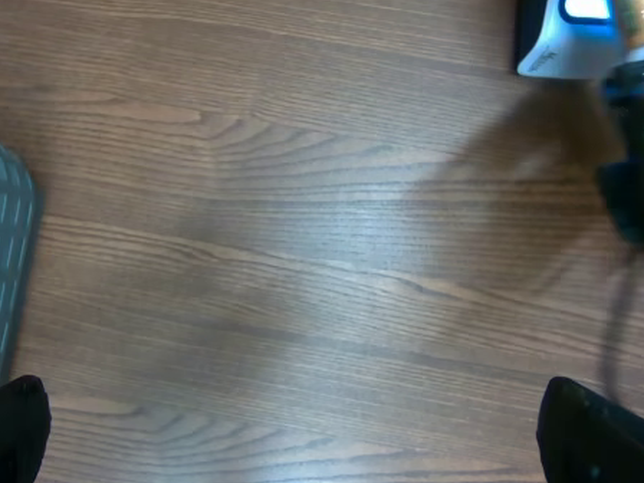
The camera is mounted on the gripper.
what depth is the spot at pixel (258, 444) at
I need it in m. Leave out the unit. 0.435
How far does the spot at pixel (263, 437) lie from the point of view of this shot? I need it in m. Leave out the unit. 0.436
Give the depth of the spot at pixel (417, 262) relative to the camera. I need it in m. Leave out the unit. 0.455
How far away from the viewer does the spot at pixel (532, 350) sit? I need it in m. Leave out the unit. 0.462
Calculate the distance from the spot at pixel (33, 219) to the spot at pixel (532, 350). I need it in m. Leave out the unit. 0.483
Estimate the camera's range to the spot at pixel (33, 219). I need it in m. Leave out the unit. 0.404
